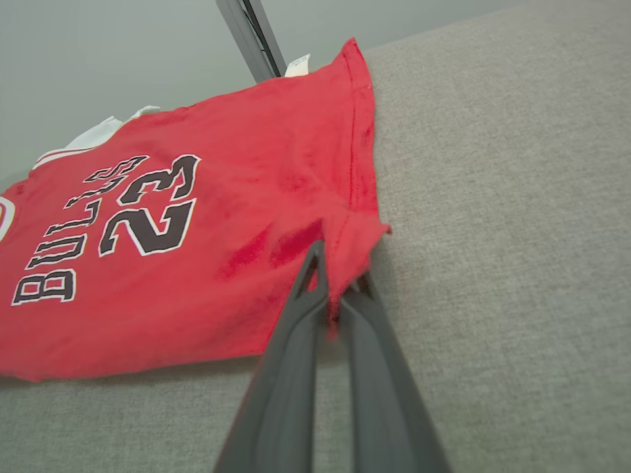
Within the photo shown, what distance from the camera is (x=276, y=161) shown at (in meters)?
0.23

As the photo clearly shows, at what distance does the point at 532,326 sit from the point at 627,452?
47 millimetres

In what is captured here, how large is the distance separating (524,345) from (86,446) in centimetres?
20.4

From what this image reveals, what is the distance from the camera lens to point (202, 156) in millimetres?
265

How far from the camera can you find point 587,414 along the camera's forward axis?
3.92 inches

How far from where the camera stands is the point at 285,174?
0.22 m

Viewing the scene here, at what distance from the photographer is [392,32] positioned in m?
0.58

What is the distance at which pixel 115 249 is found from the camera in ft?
0.74

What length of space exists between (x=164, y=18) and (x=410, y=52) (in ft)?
1.64

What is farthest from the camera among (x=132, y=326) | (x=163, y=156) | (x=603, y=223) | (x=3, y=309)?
(x=163, y=156)

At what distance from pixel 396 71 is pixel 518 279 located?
217mm

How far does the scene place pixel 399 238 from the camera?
0.533 feet

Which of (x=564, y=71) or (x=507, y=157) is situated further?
(x=564, y=71)

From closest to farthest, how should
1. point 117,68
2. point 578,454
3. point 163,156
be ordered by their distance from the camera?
point 578,454, point 163,156, point 117,68

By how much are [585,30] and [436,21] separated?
0.41 metres

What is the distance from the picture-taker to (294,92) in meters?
0.30

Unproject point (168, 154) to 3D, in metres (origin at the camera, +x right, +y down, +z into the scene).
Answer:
(-0.127, -0.071, 0.286)

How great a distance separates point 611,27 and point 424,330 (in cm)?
28.8

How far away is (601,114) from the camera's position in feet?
0.56

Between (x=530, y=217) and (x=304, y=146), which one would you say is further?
(x=304, y=146)

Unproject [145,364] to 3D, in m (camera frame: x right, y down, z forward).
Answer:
(-0.084, 0.063, 0.164)

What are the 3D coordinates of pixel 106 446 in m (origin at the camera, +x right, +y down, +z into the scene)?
(-0.098, 0.099, 0.154)
